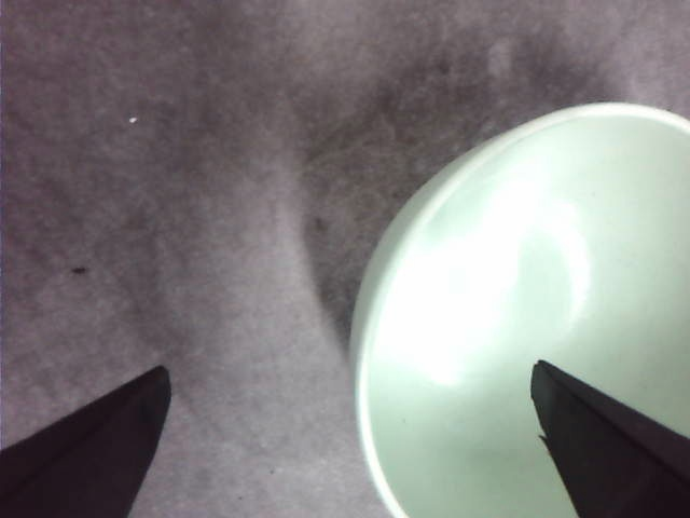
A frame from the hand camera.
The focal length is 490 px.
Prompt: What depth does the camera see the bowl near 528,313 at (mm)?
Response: About 184mm.

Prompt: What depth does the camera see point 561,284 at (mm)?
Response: About 184mm.

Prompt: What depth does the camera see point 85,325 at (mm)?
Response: About 150mm.

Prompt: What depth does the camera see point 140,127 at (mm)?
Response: About 143mm.

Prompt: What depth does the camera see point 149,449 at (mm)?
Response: About 112mm.

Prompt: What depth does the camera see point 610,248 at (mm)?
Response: About 176mm.

